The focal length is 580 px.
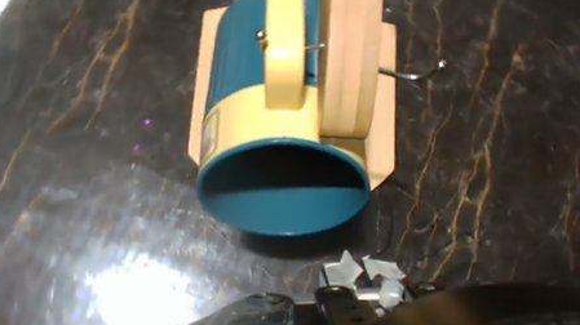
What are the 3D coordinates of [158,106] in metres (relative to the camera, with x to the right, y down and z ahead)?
(-0.098, -0.042, 0.430)

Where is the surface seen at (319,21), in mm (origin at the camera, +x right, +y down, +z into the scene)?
(12, -60, 246)

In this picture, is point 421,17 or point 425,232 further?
point 421,17

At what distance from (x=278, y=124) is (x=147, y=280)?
202 mm

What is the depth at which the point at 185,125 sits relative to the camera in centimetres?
42.8

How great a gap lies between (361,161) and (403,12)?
25.7 cm

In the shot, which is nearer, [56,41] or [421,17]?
[56,41]

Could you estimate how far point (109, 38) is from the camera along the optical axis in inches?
17.37

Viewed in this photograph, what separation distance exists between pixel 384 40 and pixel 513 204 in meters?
0.155

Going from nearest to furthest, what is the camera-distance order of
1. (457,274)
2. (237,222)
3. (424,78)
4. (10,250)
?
1. (237,222)
2. (10,250)
3. (457,274)
4. (424,78)

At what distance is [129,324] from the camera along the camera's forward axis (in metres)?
0.387

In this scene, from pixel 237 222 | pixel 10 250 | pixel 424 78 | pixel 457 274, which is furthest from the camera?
pixel 424 78

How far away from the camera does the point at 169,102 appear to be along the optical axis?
1.418 ft

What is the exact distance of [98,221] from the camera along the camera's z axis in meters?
0.403

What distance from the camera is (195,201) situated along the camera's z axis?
1.360 feet

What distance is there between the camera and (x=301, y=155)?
326 millimetres

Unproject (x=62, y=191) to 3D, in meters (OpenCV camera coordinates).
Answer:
(-0.160, 0.021, 0.406)

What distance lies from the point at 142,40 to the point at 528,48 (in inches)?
12.01

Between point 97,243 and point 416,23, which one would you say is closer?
point 97,243

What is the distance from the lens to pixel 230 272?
0.404 meters

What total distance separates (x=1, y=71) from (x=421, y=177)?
321mm

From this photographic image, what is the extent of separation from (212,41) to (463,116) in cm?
20.0

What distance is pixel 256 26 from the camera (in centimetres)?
27.6
